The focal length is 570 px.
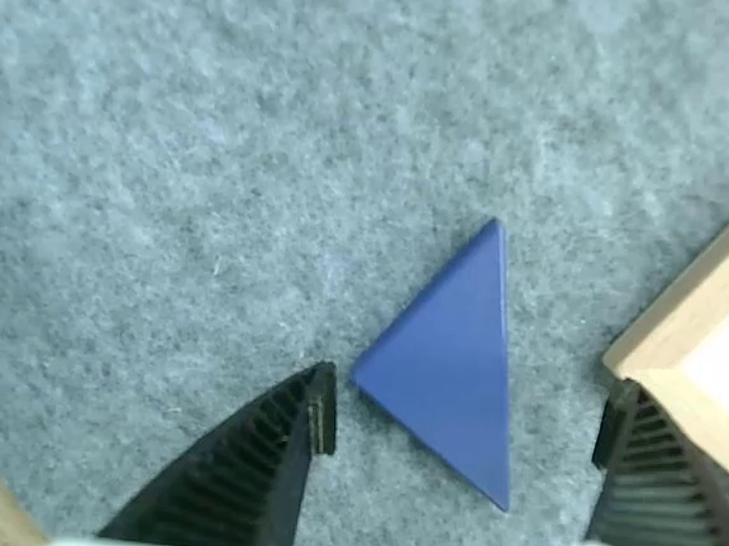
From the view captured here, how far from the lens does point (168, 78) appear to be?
123 mm

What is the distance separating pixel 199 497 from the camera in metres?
0.086

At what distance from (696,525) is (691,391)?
1.84 inches

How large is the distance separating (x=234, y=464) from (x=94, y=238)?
0.222ft

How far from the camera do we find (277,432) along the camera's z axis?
0.103m

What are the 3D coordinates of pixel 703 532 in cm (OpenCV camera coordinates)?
(4.7, 3.6, 7.8)

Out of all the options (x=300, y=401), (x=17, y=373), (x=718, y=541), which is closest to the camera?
(x=718, y=541)

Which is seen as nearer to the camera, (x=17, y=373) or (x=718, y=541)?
(x=718, y=541)

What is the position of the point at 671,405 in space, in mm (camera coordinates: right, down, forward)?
(65, 28, 120)

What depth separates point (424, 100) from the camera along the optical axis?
0.395 feet

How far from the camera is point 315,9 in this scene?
0.388 feet

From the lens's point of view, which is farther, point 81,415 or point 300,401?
point 81,415

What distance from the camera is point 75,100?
0.412 feet

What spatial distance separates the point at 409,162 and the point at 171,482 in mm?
77

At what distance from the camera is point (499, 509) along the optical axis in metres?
0.137

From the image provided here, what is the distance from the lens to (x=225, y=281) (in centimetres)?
13.1

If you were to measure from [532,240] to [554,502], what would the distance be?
63mm
